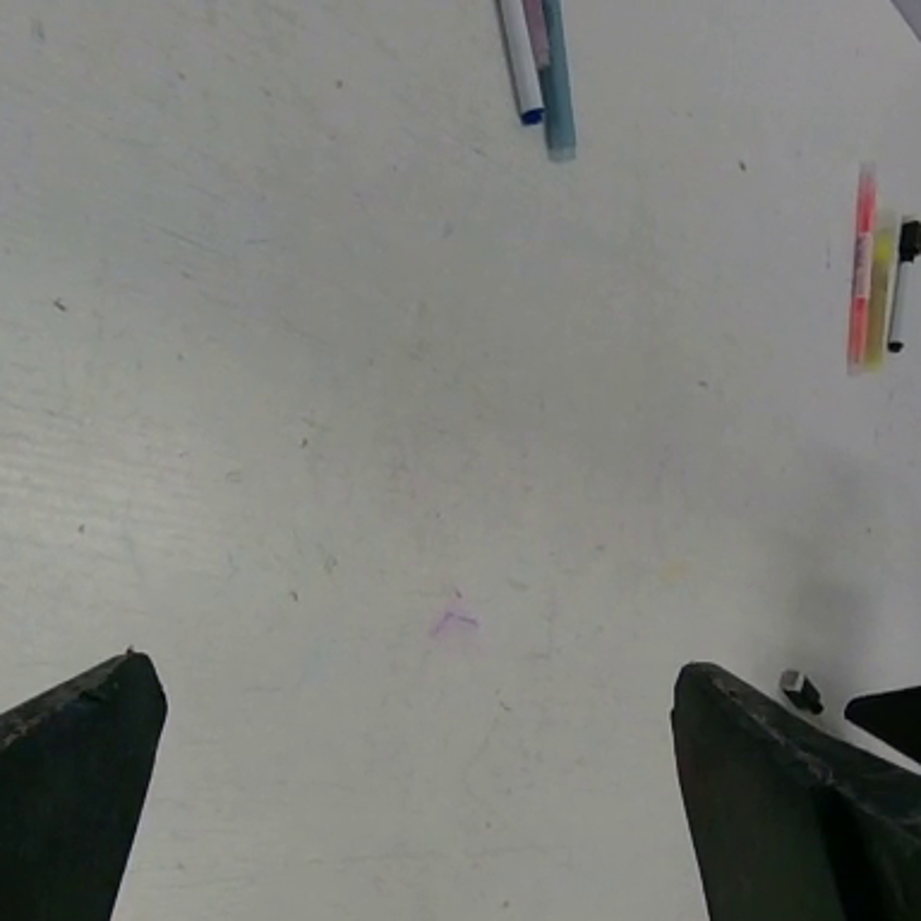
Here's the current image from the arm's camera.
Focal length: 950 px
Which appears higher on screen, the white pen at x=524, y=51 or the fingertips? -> the white pen at x=524, y=51
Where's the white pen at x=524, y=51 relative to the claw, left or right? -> right
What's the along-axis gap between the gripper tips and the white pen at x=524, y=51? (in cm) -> 35.8
